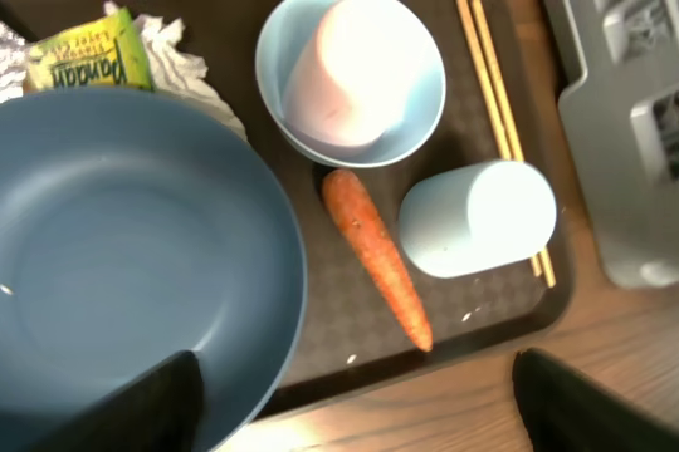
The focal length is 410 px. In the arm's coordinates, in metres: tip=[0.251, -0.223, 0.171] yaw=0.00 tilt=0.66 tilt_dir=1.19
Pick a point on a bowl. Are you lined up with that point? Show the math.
Bowl: at (294, 19)
Going straight down, the gripper lands at: (282, 323)
Gap right in the image ~ -0.001 m
Gap up in the image ~ 0.179 m
Image right, in the arm's axes = (cos(yaw), sin(yaw)) = (cos(0.00), sin(0.00)) = (1.000, 0.000)
Image up, in the arm's axes = (-sin(yaw), cos(yaw)) = (0.000, 1.000)
Move = gap right * image right + gap up * image up = -0.001 * (1.000, 0.000) + 0.179 * (0.000, 1.000) = (-0.001, 0.179) m
Goal = tip + move = (0.251, -0.223) + (-0.001, 0.179) = (0.250, -0.044) m
Length of the move = sqrt((-0.001)**2 + 0.179**2) = 0.179 m
Lined up (within 0.02 m)? 0.179 >= 0.02, so no
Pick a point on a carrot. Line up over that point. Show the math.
Carrot: at (347, 200)
Going straight down, the gripper lands at: (282, 323)
Gap right in the image ~ 0.039 m
Gap up in the image ~ 0.075 m
Image right, in the arm's axes = (cos(yaw), sin(yaw)) = (cos(0.00), sin(0.00)) = (1.000, 0.000)
Image up, in the arm's axes = (-sin(yaw), cos(yaw)) = (0.000, 1.000)
Move = gap right * image right + gap up * image up = 0.039 * (1.000, 0.000) + 0.075 * (0.000, 1.000) = (0.039, 0.075) m
Goal = tip + move = (0.251, -0.223) + (0.039, 0.075) = (0.290, -0.148) m
Length of the move = sqrt(0.039**2 + 0.075**2) = 0.085 m
Lined up to begin with (within 0.02 m)? 0.085 >= 0.02, so no
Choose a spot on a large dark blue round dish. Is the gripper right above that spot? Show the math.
Large dark blue round dish: at (127, 255)
Going straight down, the gripper lands at: (282, 323)
Gap right in the image ~ -0.090 m
Gap up in the image ~ 0.037 m
Image right, in the arm's axes = (cos(yaw), sin(yaw)) = (cos(0.00), sin(0.00)) = (1.000, 0.000)
Image up, in the arm's axes = (-sin(yaw), cos(yaw)) = (0.000, 1.000)
Move = gap right * image right + gap up * image up = -0.090 * (1.000, 0.000) + 0.037 * (0.000, 1.000) = (-0.090, 0.037) m
Goal = tip + move = (0.251, -0.223) + (-0.090, 0.037) = (0.161, -0.186) m
Length of the move = sqrt((-0.090)**2 + 0.037**2) = 0.097 m
Lined up (within 0.02 m)? 0.097 >= 0.02, so no
